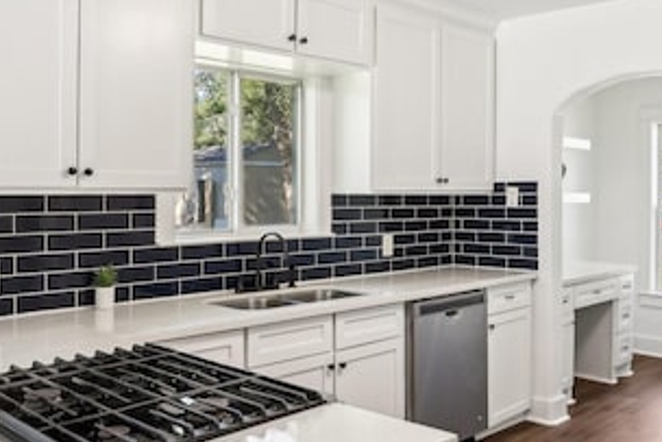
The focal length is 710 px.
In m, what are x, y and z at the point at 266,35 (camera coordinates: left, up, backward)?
(0.27, 0.79, -3.04)

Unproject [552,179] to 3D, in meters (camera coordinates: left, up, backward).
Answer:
(-1.29, 0.24, -4.00)

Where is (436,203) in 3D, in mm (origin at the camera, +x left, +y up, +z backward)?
(-681, 114, -4464)

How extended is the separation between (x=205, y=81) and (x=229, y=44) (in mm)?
516

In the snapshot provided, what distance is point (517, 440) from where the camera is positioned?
12.6 feet

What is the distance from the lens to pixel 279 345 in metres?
2.86

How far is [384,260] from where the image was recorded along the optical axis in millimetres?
4133

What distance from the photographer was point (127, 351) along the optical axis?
2.01 m

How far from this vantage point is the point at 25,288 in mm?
2776

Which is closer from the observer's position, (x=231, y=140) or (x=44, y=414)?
(x=44, y=414)

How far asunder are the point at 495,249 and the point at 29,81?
110 inches

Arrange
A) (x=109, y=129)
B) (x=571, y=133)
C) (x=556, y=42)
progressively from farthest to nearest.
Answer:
(x=571, y=133) → (x=556, y=42) → (x=109, y=129)

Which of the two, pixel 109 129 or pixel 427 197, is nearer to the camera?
pixel 109 129

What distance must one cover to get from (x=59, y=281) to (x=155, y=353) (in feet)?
3.45

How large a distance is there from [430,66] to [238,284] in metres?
1.54

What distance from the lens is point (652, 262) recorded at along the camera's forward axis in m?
5.58

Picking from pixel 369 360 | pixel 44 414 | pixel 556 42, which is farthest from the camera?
pixel 556 42

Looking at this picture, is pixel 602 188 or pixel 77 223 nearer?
pixel 77 223

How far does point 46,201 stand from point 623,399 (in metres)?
3.63

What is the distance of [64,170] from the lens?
2.50 meters

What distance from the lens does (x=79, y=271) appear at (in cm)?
292

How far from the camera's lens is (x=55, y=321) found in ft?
8.78

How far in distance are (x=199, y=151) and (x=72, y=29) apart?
1024 millimetres
